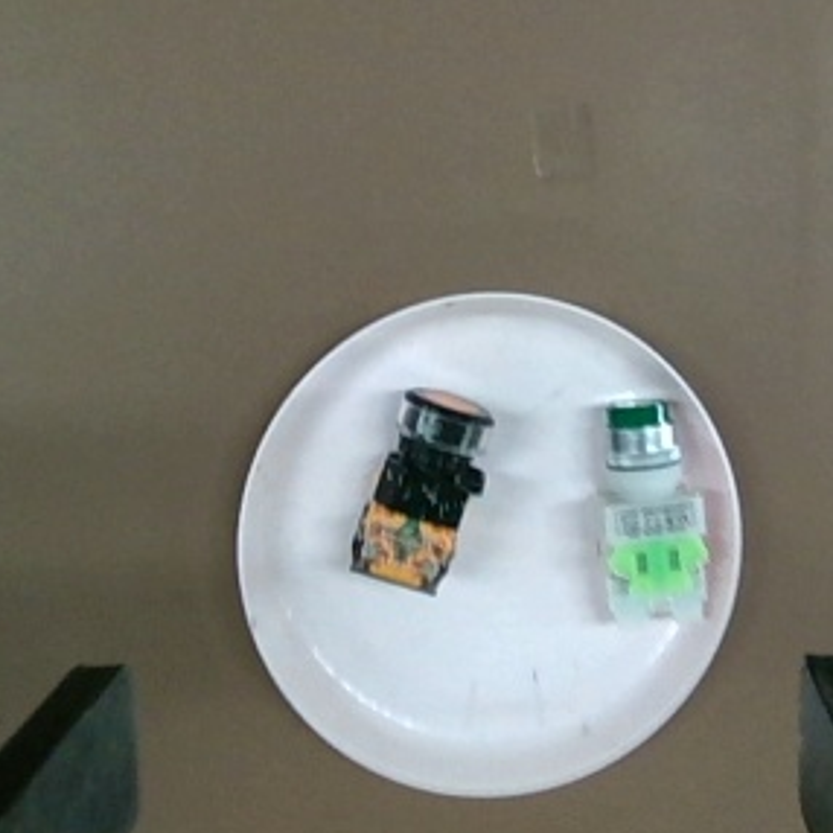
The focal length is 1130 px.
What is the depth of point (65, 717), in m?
0.133
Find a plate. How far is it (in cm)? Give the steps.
Position in the image: (482, 700)
Endpoints: (237, 544), (741, 544)
Size in pixels = 741 − 237 = 504 px
Actual size ≈ 18.7 cm
Distance = focal length × actual size / size in pixels = 1130 × 18.7 / 504 = 41.9 cm
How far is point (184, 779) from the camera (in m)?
0.419
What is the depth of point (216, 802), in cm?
42.0
